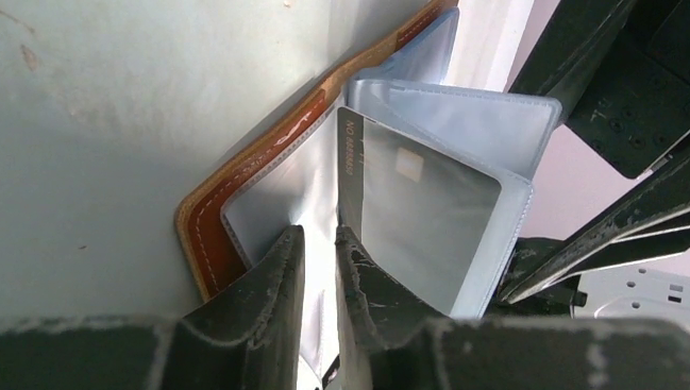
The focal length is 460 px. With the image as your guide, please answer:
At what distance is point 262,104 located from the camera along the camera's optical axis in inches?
4.38

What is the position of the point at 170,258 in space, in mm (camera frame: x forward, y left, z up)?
(102, 40, -14)

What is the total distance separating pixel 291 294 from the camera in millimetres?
102

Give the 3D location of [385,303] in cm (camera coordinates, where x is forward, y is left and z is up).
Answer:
(8.4, -0.7, -2.0)

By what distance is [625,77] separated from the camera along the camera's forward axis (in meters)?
0.17

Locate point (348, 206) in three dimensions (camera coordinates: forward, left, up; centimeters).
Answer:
(16.3, -0.1, -0.4)

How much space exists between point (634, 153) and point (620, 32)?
49 millimetres

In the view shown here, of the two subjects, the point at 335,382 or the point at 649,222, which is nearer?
the point at 649,222

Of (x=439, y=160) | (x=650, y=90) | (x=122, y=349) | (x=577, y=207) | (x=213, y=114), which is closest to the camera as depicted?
(x=122, y=349)

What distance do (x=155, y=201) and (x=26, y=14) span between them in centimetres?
4.3

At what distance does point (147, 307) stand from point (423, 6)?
0.15 meters

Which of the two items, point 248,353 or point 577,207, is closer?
point 248,353

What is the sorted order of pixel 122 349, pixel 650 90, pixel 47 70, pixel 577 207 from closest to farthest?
pixel 122 349 < pixel 47 70 < pixel 650 90 < pixel 577 207

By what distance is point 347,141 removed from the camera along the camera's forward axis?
0.14 metres

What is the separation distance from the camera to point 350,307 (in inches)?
3.26

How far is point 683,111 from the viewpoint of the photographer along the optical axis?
165 millimetres

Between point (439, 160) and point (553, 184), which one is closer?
point (439, 160)

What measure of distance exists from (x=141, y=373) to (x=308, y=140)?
10.7cm

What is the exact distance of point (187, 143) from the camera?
92 millimetres

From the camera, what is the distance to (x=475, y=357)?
0.03 metres

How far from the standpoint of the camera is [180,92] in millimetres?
85

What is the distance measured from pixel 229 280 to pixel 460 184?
0.222 ft

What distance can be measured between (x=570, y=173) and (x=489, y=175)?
65.2cm
